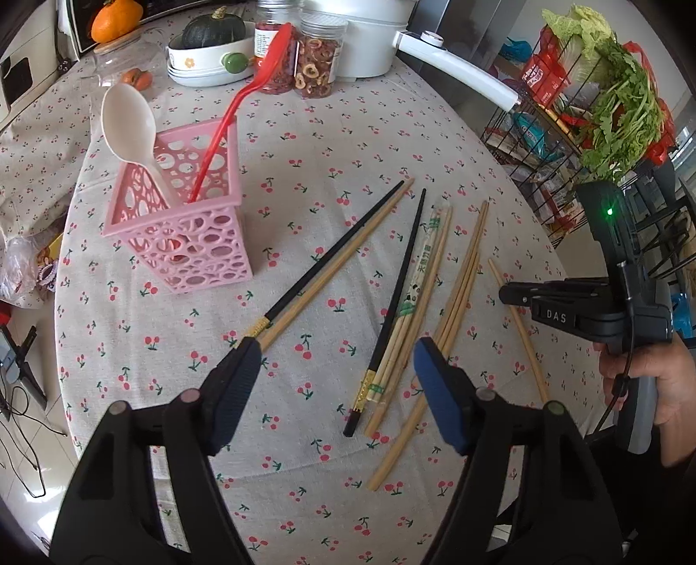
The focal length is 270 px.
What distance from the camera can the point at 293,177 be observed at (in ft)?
0.809

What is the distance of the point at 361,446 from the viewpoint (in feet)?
0.527

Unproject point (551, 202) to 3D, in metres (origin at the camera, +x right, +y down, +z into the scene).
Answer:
(0.410, -0.134, 0.374)

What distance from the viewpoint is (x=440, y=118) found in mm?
348

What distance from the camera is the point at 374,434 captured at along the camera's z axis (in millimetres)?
164

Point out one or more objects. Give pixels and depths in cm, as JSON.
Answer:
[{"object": "pink basket", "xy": [183, 235], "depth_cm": 12.3}, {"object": "white spoon", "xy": [131, 122], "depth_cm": 10.2}, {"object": "loose chopsticks", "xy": [414, 294], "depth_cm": 21.0}, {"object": "red spoon", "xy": [269, 66], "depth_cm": 11.2}]

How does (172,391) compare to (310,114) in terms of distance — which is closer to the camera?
(172,391)

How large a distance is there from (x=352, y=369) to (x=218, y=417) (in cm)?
13.0

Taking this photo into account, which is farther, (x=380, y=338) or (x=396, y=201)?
(x=396, y=201)

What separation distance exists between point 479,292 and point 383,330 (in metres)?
0.109

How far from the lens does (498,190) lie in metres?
0.299

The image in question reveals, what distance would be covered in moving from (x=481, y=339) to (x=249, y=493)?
0.740 ft

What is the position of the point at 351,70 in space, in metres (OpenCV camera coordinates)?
(0.023, -0.304, 0.316)

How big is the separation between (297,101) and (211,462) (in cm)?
39.6

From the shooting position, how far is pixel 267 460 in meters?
0.146

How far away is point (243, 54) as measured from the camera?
0.233 meters

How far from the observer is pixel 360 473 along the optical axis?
15.2cm

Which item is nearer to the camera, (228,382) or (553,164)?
(228,382)
